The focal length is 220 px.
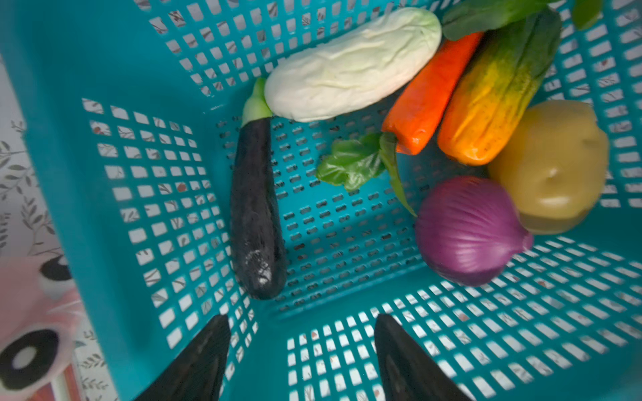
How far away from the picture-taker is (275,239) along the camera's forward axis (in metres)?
0.168

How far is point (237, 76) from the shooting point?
171mm

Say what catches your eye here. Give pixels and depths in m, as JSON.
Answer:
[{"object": "eggplant", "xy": [254, 208], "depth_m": 0.163}, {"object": "basket", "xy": [104, 69], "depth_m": 0.116}]

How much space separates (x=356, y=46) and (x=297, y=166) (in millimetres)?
94

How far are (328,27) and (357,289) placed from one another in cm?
19.7

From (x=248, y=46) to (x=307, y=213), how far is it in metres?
0.125

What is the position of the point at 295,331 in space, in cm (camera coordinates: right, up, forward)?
(-0.5, -10.6, 19.1)

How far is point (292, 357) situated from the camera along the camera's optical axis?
17.2 centimetres

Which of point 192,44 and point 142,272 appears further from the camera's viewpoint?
point 192,44

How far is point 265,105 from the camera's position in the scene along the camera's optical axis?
169 millimetres

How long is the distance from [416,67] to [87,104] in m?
0.197

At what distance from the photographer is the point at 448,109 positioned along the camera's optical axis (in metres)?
0.170

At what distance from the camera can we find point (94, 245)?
97mm

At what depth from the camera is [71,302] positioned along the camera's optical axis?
15.7 centimetres

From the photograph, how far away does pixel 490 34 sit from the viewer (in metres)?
0.167

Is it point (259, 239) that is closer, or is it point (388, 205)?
point (259, 239)

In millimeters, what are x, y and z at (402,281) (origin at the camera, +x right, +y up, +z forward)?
(89, -69, 198)

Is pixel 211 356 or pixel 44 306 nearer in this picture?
pixel 211 356
